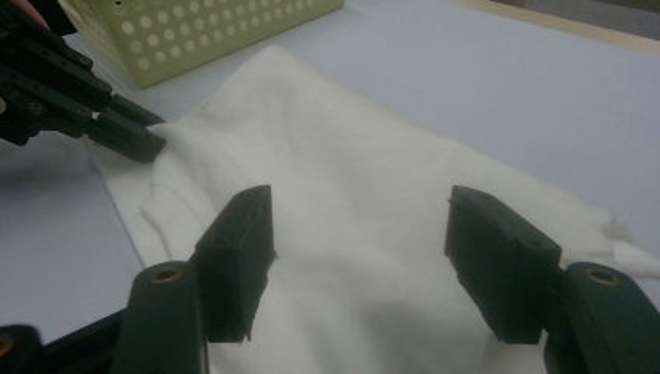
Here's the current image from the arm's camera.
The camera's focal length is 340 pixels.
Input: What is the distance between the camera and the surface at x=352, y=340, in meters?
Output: In this image, the depth of the surface at x=352, y=340 is roughly 0.146 m.
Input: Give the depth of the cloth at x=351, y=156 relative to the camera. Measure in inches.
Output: From the lens, the cloth at x=351, y=156 is about 8.2 in away.
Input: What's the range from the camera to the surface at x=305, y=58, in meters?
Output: The range from the camera to the surface at x=305, y=58 is 0.335 m.
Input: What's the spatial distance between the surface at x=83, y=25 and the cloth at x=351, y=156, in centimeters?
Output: The cloth at x=351, y=156 lies at a distance from the surface at x=83, y=25 of about 31.7 cm.
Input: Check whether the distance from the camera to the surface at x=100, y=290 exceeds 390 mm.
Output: no
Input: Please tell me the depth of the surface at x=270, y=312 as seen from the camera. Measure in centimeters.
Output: From where the picture was taken, the surface at x=270, y=312 is about 15.7 cm away.
